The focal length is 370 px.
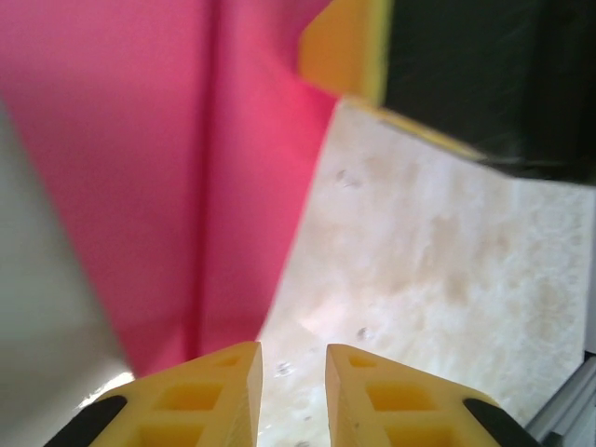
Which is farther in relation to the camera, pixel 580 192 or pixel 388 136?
pixel 580 192

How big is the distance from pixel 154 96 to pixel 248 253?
5.5 centimetres

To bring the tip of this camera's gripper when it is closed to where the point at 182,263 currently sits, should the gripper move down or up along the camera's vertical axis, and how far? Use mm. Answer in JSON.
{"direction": "up", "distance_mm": 24}

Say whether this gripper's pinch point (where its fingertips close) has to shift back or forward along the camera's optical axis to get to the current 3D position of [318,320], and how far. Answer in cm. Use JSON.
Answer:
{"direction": "forward", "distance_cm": 5.5}

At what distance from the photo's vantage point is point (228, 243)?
11.7cm

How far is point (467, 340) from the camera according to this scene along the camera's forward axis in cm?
23.8

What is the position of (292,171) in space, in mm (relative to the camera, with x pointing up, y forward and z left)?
(19, 130, 0)

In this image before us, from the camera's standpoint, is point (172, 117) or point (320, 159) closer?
point (172, 117)

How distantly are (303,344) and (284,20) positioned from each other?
116 mm

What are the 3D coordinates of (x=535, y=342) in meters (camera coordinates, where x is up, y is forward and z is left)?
(-0.106, 0.332, -0.223)

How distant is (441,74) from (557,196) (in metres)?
0.346

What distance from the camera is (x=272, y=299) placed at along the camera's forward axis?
13.2cm

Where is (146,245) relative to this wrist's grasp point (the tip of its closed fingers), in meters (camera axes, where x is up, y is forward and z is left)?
(0.029, 0.008, 0.041)

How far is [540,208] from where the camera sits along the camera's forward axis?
1.016ft

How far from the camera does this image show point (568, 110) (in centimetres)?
6.9

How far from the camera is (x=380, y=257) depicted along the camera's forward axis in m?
0.171

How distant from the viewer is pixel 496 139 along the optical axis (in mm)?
71

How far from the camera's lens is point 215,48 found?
108mm

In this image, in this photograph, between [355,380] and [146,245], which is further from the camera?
[146,245]

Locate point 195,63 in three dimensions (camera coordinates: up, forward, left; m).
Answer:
(0.047, 0.105, 0.028)

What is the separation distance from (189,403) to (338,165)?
0.344 feet

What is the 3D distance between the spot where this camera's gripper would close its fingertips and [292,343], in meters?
0.048

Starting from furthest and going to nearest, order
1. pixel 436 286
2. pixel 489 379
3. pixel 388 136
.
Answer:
pixel 489 379 > pixel 436 286 > pixel 388 136

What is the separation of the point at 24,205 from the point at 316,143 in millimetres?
92

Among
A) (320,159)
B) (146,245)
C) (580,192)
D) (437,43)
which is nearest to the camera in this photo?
(437,43)

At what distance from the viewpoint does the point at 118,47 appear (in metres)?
0.093

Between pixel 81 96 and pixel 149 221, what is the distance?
0.035 m
